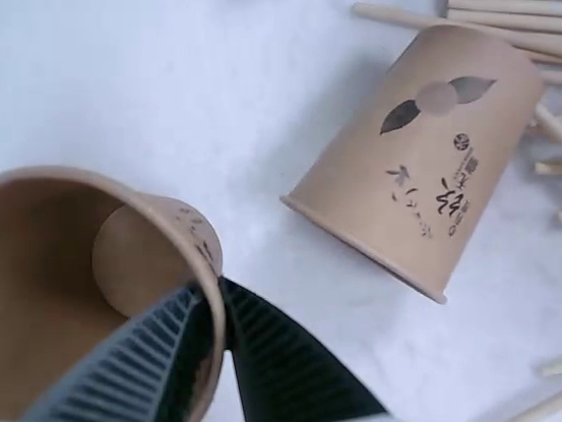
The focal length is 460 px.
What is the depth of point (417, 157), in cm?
15.1
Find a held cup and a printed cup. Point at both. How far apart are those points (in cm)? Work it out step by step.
Held cup: at (38, 289), depth ~ 17.1 cm
Printed cup: at (423, 158), depth ~ 15.1 cm
Difference across the image ~ 14.1 cm
Depth difference = 17.1 - 15.1 = 2.0 cm
Total distance = sqrt(difference across the image**2 + depth difference**2) = sqrt(14.1**2 + 2.0**2) = 14.2 cm
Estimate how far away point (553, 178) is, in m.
0.186
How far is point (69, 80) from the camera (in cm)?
24.9
